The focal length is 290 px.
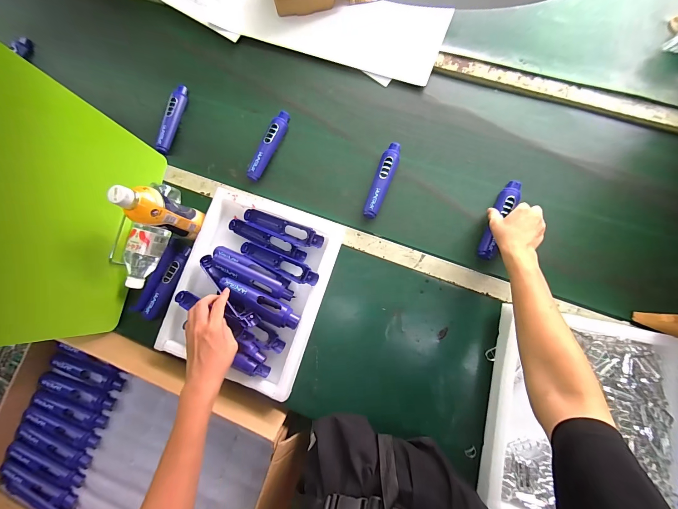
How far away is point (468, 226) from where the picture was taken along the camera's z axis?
603 mm

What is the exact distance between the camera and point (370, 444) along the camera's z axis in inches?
18.06

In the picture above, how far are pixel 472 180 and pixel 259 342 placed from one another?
56.1 centimetres

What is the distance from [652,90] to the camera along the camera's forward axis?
61.3cm

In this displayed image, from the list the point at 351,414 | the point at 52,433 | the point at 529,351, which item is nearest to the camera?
the point at 529,351

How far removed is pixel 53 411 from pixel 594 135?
127.4cm

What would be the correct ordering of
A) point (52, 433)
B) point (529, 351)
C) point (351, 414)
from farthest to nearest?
point (52, 433) > point (351, 414) > point (529, 351)

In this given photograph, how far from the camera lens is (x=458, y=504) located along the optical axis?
411 mm

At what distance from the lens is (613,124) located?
0.592 m

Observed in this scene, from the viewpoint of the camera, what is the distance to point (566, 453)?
0.285 m

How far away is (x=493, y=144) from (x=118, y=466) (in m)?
1.068

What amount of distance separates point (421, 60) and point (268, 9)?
1.307 ft

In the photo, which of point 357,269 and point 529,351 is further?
point 357,269

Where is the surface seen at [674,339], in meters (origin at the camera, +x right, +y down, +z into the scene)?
(0.566, 0.144, 0.485)

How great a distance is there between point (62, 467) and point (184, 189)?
647mm

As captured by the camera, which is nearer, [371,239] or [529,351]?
[529,351]

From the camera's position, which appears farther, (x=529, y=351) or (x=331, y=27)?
(x=331, y=27)

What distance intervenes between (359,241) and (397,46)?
0.476m

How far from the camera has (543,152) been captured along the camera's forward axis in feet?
2.043

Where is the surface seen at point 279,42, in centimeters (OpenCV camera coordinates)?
(-14.5, -51.9, 70.5)

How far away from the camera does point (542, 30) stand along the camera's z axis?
63.2 centimetres

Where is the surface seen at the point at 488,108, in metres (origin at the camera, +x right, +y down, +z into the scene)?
(0.331, -0.322, 0.635)

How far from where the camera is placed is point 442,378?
558mm
